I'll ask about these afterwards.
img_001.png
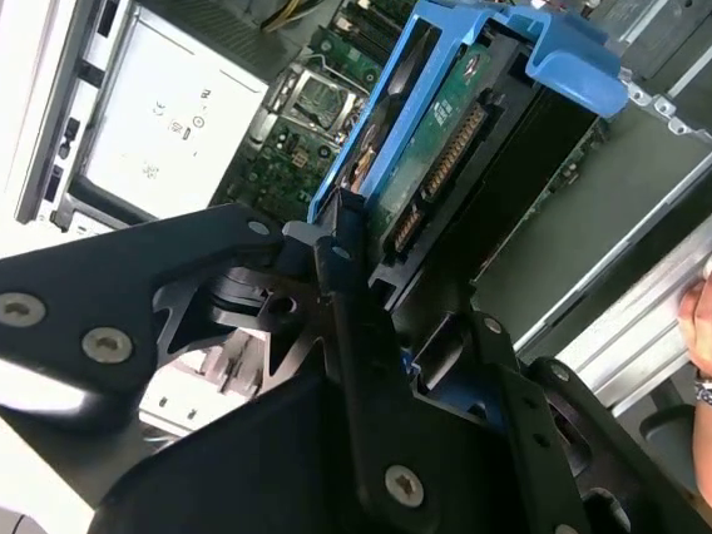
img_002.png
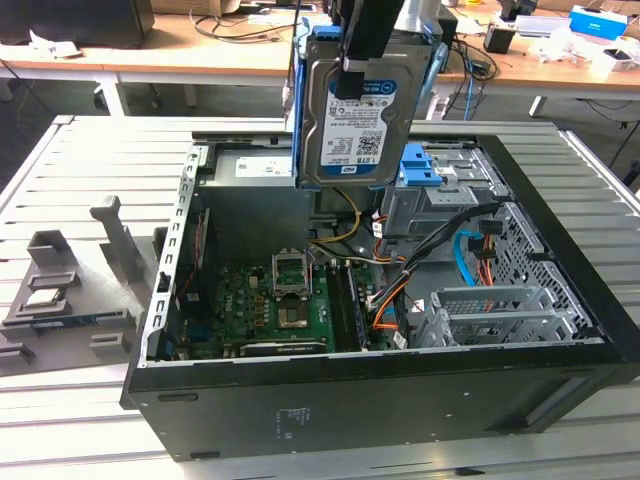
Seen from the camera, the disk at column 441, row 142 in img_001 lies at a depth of five inches.
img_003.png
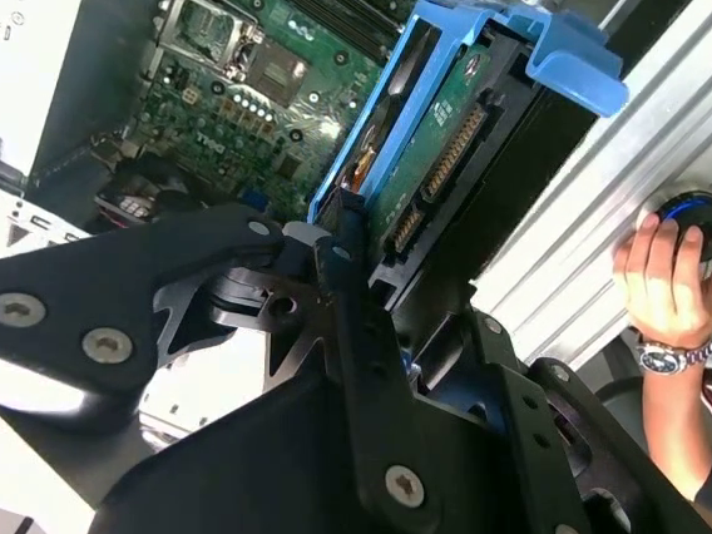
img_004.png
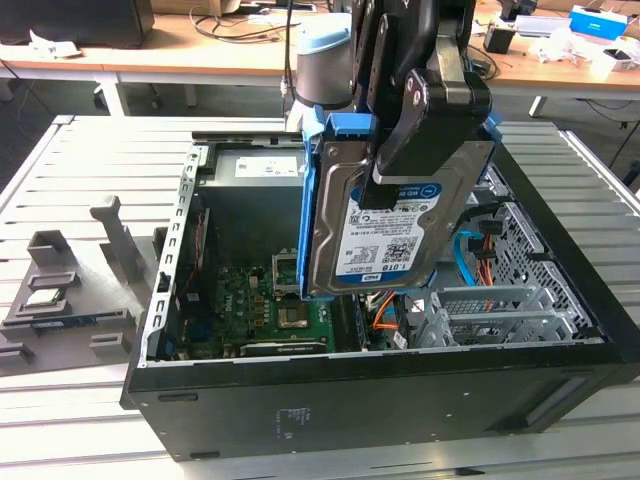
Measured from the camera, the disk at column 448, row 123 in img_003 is five inches away.
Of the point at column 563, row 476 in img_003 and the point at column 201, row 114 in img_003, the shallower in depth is the point at column 563, row 476 in img_003.
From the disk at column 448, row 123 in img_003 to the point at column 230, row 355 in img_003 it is twenty inches.
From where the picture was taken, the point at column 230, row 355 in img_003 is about twenty-three inches away.
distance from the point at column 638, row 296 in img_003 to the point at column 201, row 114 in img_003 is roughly seventeen inches
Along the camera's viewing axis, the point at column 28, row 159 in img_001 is eleven inches out.
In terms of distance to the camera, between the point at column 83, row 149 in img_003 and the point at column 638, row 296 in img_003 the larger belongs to the point at column 638, row 296 in img_003.
